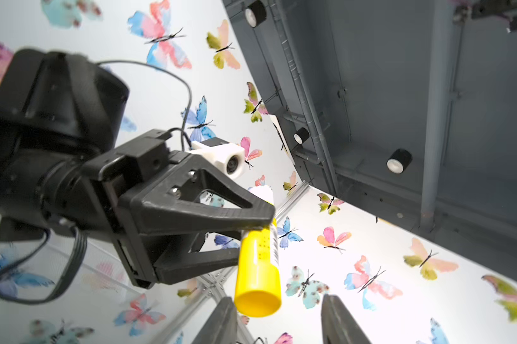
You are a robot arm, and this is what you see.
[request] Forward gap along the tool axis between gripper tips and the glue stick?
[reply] 1.0cm.
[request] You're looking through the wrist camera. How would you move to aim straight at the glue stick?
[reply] Left by 0.8cm, then up by 0.3cm.
